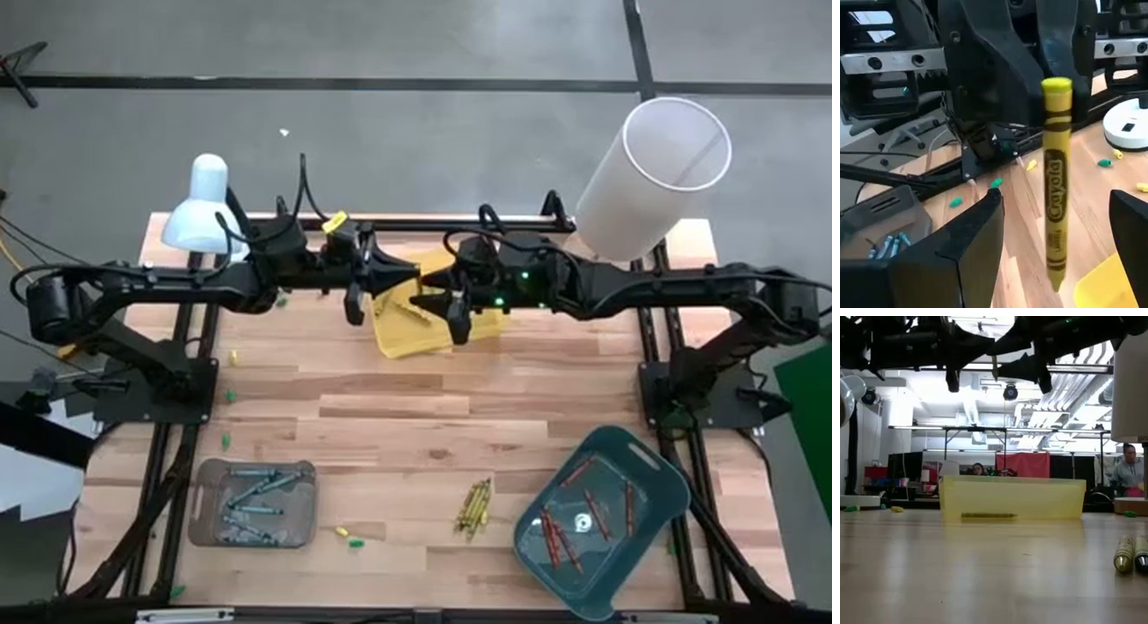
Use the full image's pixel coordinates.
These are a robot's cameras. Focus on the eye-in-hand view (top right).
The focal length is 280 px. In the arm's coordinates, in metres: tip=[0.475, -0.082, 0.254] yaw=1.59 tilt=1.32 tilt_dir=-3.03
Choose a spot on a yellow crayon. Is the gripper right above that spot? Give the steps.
Yellow crayon: pixel (1055, 179)
Where the gripper would land: (1062, 200)
Offset right in the picture ~ 0.003 m
Offset up in the picture ~ -0.006 m, ignoring height (the point only appears above the landing spot because of the viewpoint)
Picture right, in the arm's axes = (cos(yaw), sin(yaw)) = (cos(1.59), sin(1.59)) = (-0.019, 1.000)
Picture up, in the arm's axes = (-sin(yaw), cos(yaw)) = (-1.000, -0.019)
Move = offset right * picture right + offset up * picture up = 0.003 * (-0.019, 1.000) + (-0.006) * (-1.000, -0.019) = (0.006, 0.003) m
Target = tip + move = (0.475, -0.082) + (0.006, 0.003) = (0.481, -0.079) m
Length of the move = sqrt(0.006**2 + 0.003**2) = 0.007 m
Lined up (within 0.02 m)? 0.007 < 0.02, so yes
